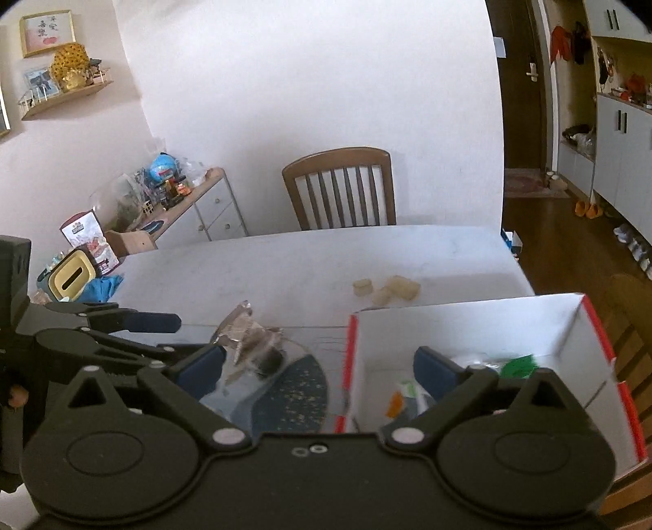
Between the surface at (255, 149) and the printed bag at (88, 240), the greater distance from the camera belongs to the surface at (255, 149).
Measured from the camera, the farther of the surface at (338, 367) and the surface at (301, 157) is the surface at (301, 157).
In this image, the depth of the surface at (361, 95) is roughly 1044 mm.
The distance from the camera to the surface at (82, 122) is 826 mm.
Checking the surface at (556, 134) against the surface at (419, 88), the farther from the camera turns out to be the surface at (556, 134).
The segment joining the printed bag at (88, 240) and the surface at (556, 134) has a length of 3368 mm.
The distance from the surface at (338, 367) to the surface at (255, 149) is 1165 mm.
